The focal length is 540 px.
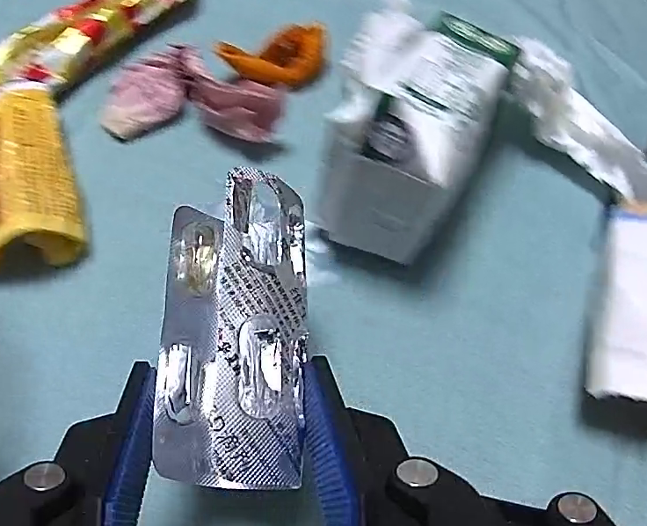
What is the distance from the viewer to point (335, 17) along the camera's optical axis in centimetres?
28.3

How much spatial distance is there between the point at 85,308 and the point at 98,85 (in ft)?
0.406

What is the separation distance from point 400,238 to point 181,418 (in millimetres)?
99

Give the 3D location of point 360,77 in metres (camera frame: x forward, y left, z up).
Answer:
(0.203, -0.016, 0.072)

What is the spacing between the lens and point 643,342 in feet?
0.523

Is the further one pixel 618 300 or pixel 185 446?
pixel 618 300

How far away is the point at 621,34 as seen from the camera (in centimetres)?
31.6

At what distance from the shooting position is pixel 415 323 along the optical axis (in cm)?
18.7

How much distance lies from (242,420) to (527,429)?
11.0cm

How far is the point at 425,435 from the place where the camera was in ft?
0.543

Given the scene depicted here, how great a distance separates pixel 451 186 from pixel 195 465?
11.1cm

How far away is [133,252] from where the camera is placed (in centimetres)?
19.1

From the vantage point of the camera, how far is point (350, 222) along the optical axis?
17.9 centimetres

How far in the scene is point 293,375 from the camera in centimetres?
11.4

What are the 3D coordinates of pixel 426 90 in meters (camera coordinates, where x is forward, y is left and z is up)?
(0.172, -0.036, 0.056)

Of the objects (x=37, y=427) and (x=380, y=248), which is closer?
(x=37, y=427)

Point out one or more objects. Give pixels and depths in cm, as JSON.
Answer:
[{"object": "yellow packet", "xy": [23, 177], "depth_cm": 17.2}, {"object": "crumpled pink wrapper", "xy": [195, 92], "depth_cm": 22.5}, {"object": "foil blister pack", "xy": [236, 334], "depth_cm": 11.3}, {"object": "teal dining table", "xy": [471, 409], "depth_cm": 17.1}, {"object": "white pouch", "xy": [639, 307], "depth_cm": 16.7}, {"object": "torn milk carton", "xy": [422, 132], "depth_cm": 15.2}]

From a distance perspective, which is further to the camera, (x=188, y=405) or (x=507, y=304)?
(x=507, y=304)
